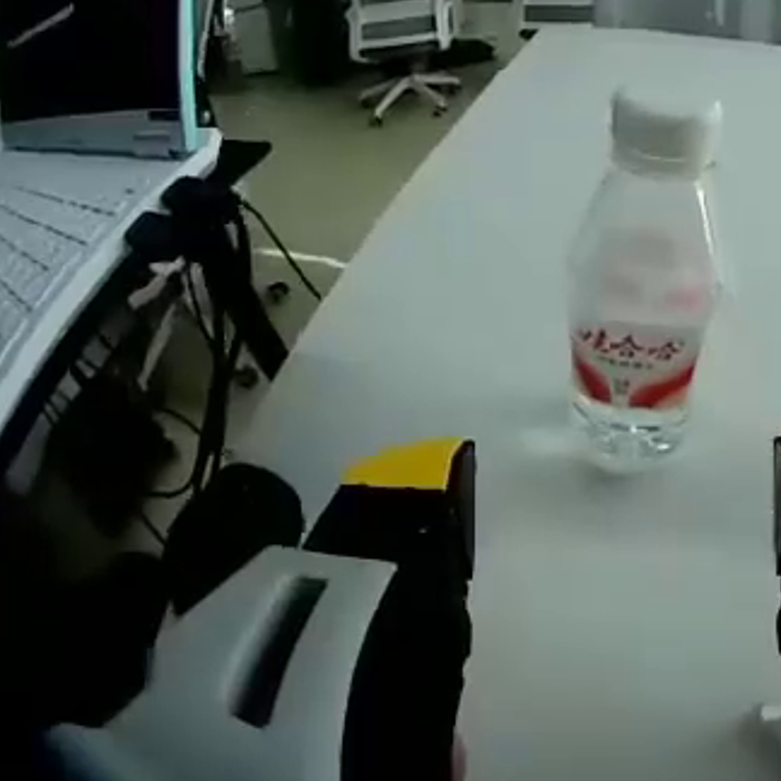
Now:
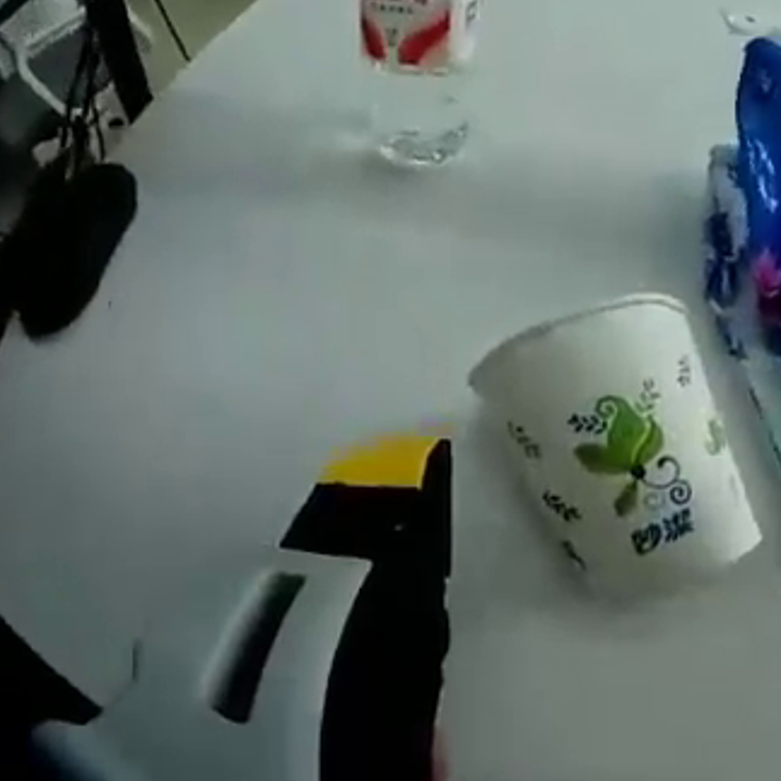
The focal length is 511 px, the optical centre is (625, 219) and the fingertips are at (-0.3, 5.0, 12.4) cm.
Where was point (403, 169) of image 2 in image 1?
[620, 475]
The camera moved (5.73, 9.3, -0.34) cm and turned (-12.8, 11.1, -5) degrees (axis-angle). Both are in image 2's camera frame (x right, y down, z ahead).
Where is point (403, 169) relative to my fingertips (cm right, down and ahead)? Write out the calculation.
Match in image 1: (620, 475)
Lens distortion: too large to triangulate
Depth ≈ 24.2 cm
Right of the camera ≈ -11.3 cm
Down from the camera ≈ -2.5 cm
Offset = (right, down, depth) − fingertips = (-11.3, -2.5, 24.2) − (-0.3, 5.0, 12.4) = (-11.0, -7.5, 11.8) cm
Between the fingers? no
